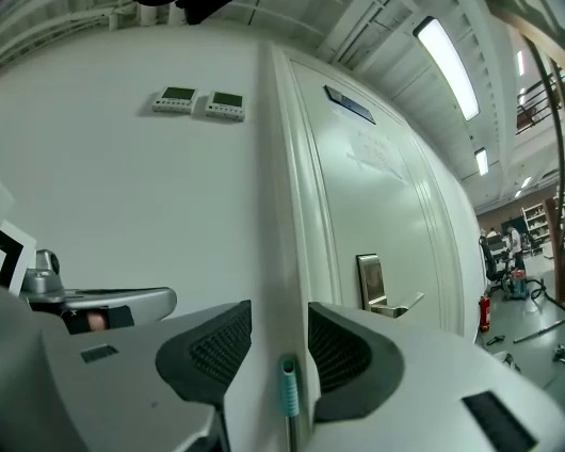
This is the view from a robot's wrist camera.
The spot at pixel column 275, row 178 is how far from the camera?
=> 29.9 centimeters
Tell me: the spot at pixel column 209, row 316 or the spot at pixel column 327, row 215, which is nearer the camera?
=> the spot at pixel column 209, row 316
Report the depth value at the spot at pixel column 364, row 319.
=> 7.3 centimeters
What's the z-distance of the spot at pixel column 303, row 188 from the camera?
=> 30.4 centimeters
